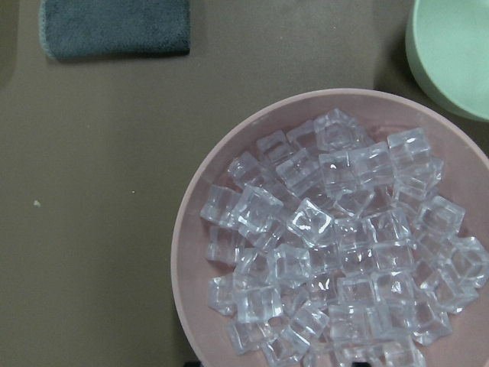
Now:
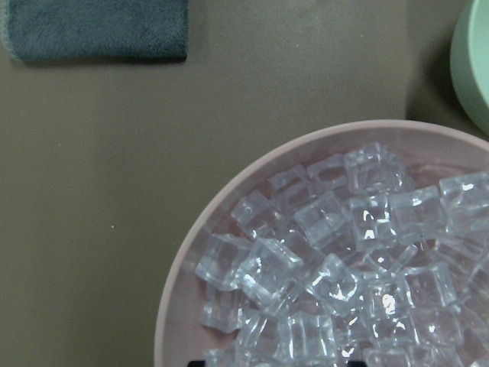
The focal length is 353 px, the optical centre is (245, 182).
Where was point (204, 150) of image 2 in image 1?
[206, 127]
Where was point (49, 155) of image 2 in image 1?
[80, 135]
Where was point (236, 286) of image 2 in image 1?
[232, 226]
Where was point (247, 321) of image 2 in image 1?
[243, 258]
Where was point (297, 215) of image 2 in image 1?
[278, 168]
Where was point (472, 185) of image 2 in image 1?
[413, 139]
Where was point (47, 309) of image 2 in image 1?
[82, 261]
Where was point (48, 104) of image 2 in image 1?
[78, 93]
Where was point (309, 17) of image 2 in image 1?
[290, 14]
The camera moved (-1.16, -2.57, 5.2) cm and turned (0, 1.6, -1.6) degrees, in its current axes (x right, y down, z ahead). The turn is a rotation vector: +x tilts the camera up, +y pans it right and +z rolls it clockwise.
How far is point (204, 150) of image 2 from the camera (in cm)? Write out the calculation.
Same point in image 1: (206, 127)
Lens distortion: small
Without the rotation = (206, 127) rotated by (0, -1.6, 1.6) degrees = (198, 126)
Parallax in y = 126 - 150 = -24 px
Pixels from centre = 126 - 182 = -56 px
Depth = (focal length * move down - pixels from centre * move ahead) / parallax = (353 * (-2.57) - (-56) * 5.2) / (-24) = (-907.21 - (-291.2)) / (-24) = -616.01 / (-24) = 25.7 cm
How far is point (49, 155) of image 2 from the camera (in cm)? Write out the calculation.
Same point in image 1: (80, 135)
Lens distortion: small
Without the rotation = (80, 135) rotated by (0, -1.6, 1.6) degrees = (69, 130)
Parallax in y = 130 - 155 = -25 px
Pixels from centre = 130 - 182 = -52 px
Depth = (focal length * move down - pixels from centre * move ahead) / parallax = (353 * (-2.57) - (-52) * 5.2) / (-25) = (-907.21 - (-270.4)) / (-25) = -636.81 / (-25) = 25.5 cm
